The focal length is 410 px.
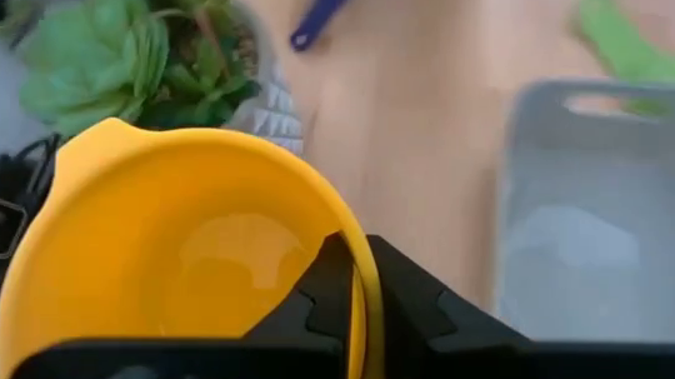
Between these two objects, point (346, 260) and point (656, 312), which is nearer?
point (346, 260)

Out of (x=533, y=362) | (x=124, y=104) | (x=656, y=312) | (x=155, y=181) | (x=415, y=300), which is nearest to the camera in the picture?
(x=533, y=362)

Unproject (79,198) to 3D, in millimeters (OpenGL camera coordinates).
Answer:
(-58, -2, -89)

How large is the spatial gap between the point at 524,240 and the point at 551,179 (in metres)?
0.052

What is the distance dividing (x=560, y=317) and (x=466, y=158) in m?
0.126

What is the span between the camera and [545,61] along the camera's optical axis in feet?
1.112

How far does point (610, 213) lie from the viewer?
0.291 m

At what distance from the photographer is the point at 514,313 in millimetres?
277

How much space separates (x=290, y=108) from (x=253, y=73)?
5.9 centimetres

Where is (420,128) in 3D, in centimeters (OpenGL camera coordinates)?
(6.7, 5.0, -33.3)

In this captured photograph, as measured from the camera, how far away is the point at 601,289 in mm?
274

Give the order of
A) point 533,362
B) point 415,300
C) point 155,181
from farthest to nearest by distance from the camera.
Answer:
1. point 155,181
2. point 415,300
3. point 533,362

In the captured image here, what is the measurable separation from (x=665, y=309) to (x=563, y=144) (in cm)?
12.4

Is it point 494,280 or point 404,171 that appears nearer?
point 494,280

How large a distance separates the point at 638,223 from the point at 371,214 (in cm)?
18.2

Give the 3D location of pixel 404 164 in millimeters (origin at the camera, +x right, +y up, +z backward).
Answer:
(52, 20, -325)

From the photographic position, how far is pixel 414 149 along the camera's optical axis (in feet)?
1.076

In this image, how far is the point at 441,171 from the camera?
319 millimetres

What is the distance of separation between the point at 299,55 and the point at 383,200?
0.520 feet

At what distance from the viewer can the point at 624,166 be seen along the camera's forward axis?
0.301 m

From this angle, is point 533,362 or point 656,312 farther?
point 656,312

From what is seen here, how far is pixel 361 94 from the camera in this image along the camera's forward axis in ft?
1.148

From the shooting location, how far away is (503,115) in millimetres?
328
